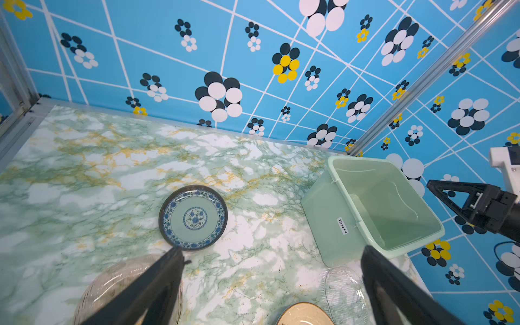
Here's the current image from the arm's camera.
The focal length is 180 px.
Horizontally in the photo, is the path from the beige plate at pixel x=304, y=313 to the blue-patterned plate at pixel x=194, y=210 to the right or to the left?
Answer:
Left.
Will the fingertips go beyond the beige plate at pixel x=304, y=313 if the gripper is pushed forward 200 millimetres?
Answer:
Yes.
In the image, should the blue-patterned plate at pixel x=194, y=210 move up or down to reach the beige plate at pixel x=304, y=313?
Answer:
Down.
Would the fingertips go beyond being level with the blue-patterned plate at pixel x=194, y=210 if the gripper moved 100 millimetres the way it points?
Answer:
No.
